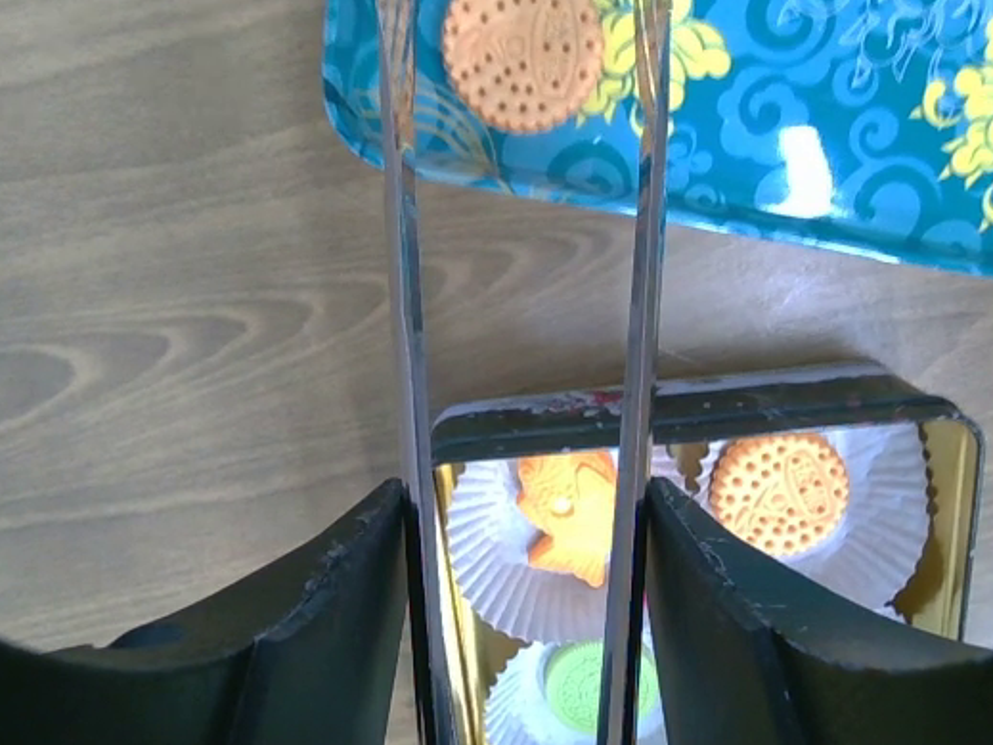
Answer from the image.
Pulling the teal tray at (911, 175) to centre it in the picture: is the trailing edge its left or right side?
right
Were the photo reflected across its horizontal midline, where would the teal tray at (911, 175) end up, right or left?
right
